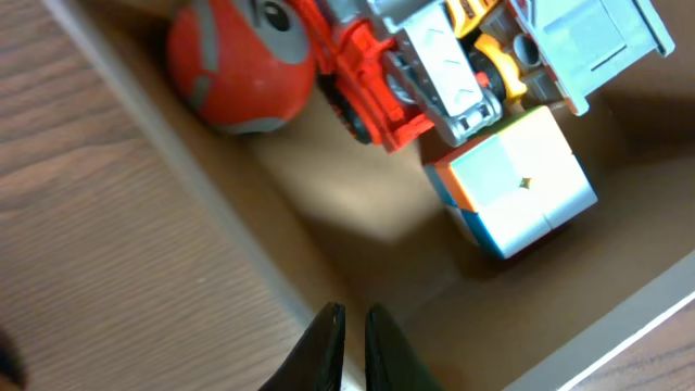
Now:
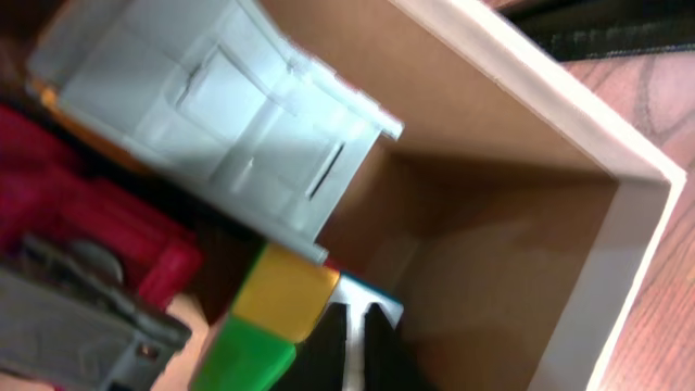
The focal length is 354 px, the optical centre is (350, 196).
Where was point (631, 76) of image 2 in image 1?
out of view
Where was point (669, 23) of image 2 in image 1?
out of view
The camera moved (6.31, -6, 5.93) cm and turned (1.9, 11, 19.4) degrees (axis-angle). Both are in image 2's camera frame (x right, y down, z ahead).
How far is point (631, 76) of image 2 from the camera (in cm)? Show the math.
Same point in image 1: out of view, so can't triangulate
Depth ≈ 20.5 cm
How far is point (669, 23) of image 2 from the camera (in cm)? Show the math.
Same point in image 1: out of view, so can't triangulate
Depth ≈ 6.2 cm
